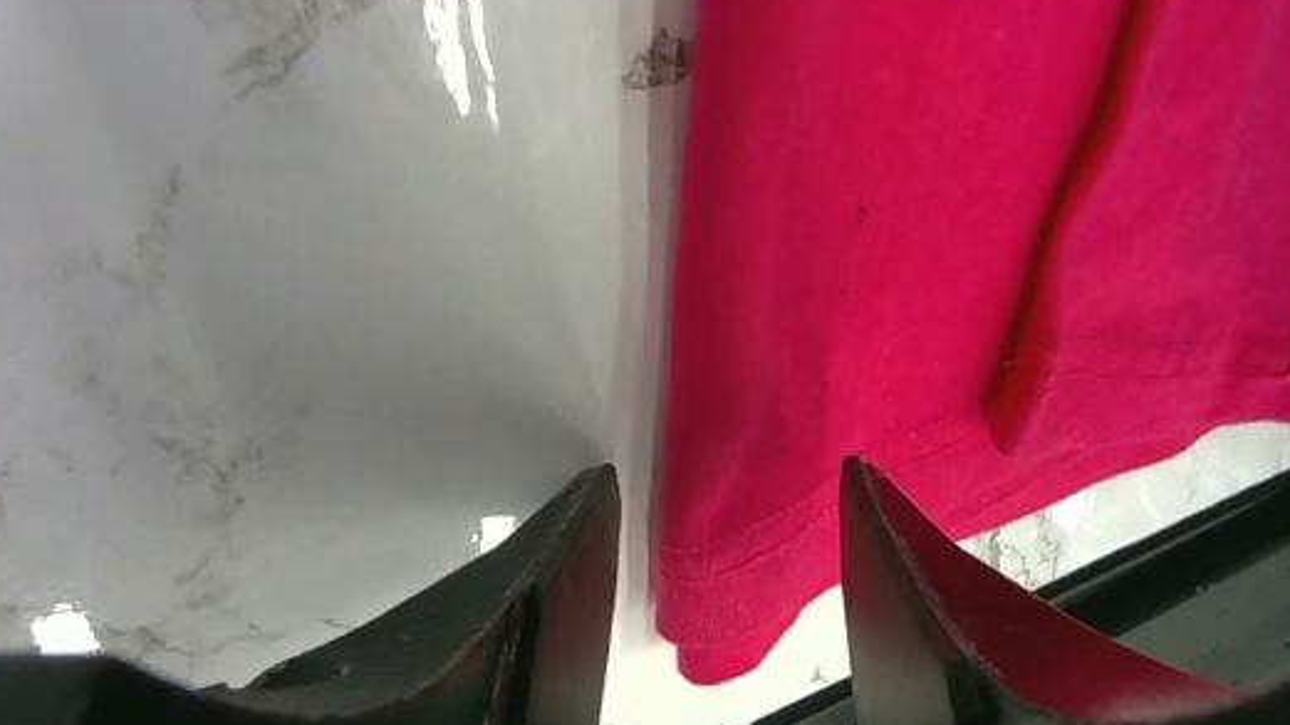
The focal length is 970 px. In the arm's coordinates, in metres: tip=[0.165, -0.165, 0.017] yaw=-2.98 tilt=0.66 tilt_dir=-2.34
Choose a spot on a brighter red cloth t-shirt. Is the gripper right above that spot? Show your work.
Brighter red cloth t-shirt: pixel (1075, 45)
Going straight down, the gripper lands at: (709, 472)
Gap right in the picture ~ 0.074 m
Gap up in the picture ~ 0.057 m
Picture right, in the arm's axes = (cos(yaw), sin(yaw)) = (cos(-2.98), sin(-2.98)) = (-0.987, -0.161)
Picture up, in the arm's axes = (-sin(yaw), cos(yaw)) = (0.161, -0.987)
Move = gap right * picture right + gap up * picture up = 0.074 * (-0.987, -0.161) + 0.057 * (0.161, -0.987) = (-0.064, -0.068) m
Goal = tip + move = (0.165, -0.165) + (-0.064, -0.068) = (0.101, -0.233) m
Distance to move = sqrt((-0.064)**2 + (-0.068)**2) = 0.093 m
Lined up (within 0.02 m)? 0.093 >= 0.02, so no
